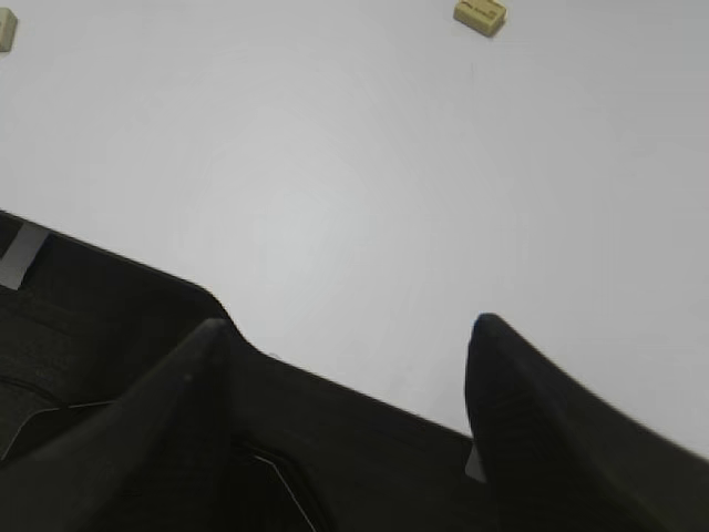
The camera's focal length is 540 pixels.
Question: What is the lateral distance, with direction, from the gripper tips to the yellow eraser block near (8, 21), in cm?
Answer: 24.5 centimetres to the left

Question: Along the gripper's pointing direction, how far is the fingertip plane from the yellow eraser block near (8, 21), in cm?
Answer: about 34.0 centimetres

Question: How much higher or lower than the tool line is the yellow eraser block near (8, 21), as seen by the wrist camera, in cm?
Answer: 5.7 centimetres up

